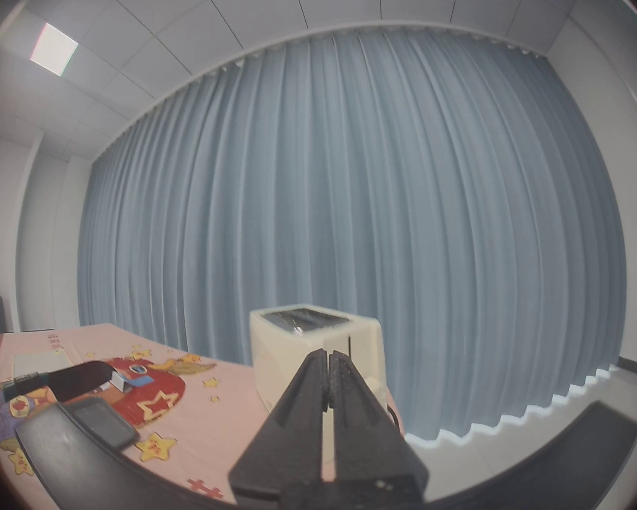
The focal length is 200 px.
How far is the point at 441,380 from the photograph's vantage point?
2.429ft

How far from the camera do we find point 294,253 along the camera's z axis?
952 mm

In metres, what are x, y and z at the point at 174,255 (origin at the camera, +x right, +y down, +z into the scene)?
(-0.967, 0.003, 1.144)

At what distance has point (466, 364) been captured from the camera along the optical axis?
2.348 feet

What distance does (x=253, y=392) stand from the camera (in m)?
0.324

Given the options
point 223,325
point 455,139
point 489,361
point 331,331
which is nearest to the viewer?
point 331,331

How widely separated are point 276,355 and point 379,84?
1.373 meters

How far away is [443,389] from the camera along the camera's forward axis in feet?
2.404

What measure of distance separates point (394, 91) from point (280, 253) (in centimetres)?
112.6

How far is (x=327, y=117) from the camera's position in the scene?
3.345ft

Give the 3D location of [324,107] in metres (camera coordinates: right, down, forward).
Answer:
(0.026, -0.912, 1.034)

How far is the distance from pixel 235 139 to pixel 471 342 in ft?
5.820

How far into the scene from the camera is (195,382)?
1.093 ft

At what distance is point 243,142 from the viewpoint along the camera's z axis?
1.073 metres

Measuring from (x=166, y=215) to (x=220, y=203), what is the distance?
0.511 meters

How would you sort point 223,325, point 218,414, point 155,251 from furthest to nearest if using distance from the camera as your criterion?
1. point 155,251
2. point 223,325
3. point 218,414

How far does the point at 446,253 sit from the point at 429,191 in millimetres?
304

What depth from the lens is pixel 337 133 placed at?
3.211 feet

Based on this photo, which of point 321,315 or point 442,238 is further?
point 442,238

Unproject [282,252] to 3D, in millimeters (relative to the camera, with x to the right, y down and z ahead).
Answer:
(-178, -13, 959)

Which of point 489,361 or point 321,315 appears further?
point 489,361

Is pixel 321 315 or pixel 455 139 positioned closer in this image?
pixel 321 315

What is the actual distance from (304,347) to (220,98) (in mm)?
1828
